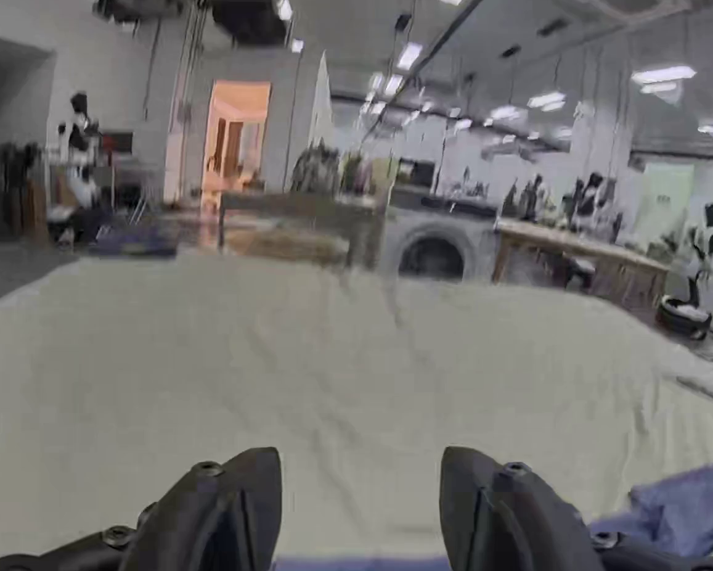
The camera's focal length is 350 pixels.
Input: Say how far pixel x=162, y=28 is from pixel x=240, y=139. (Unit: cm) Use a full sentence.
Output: The 3D distance between pixel x=162, y=28 and pixel x=240, y=139 comes to 270.4 centimetres.
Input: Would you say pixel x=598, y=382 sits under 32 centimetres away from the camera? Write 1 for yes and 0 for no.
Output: 0
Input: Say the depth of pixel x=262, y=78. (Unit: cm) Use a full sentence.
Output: The z-distance from the camera to pixel x=262, y=78 is 567.3 centimetres.
